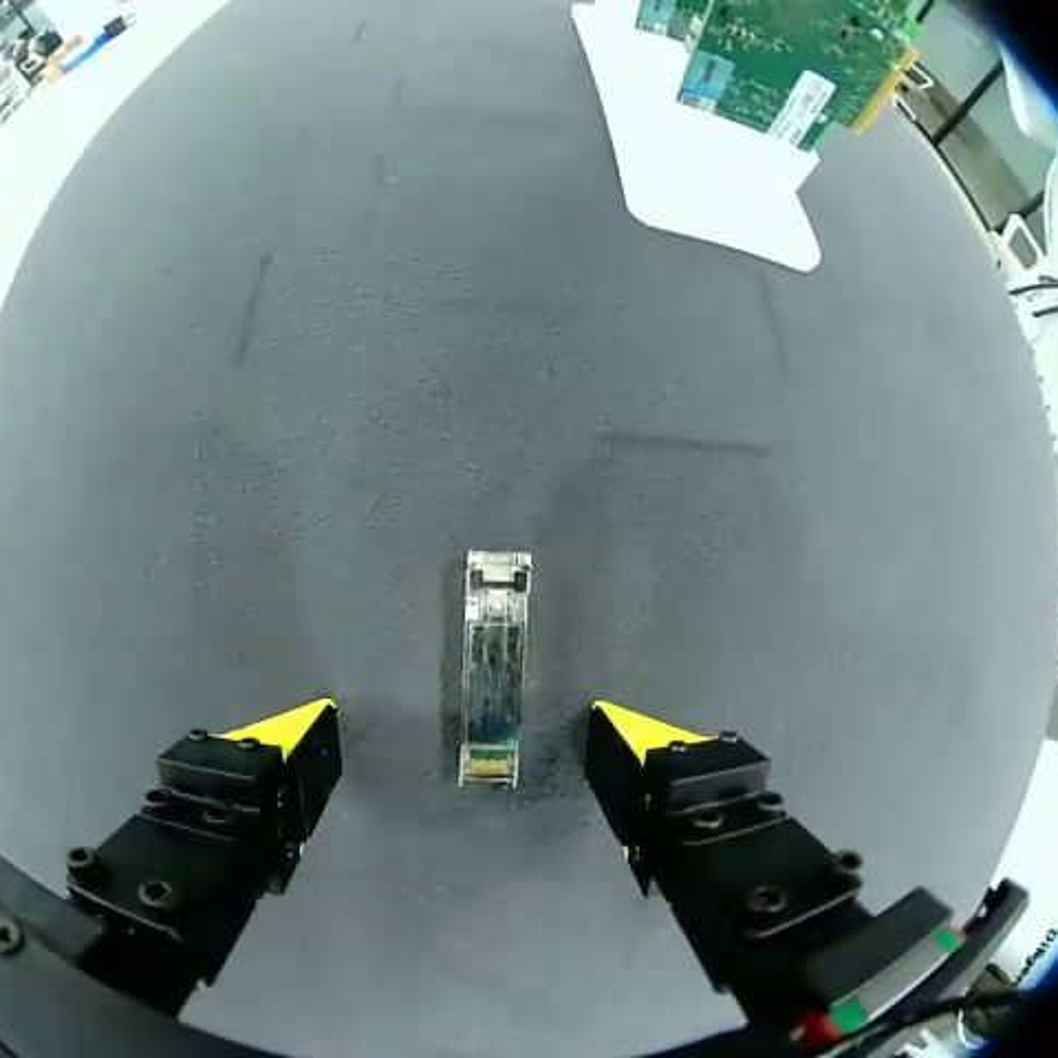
the small metal optical module width = 1.4 cm
the small metal optical module distance from viewpoint = 10.6 cm
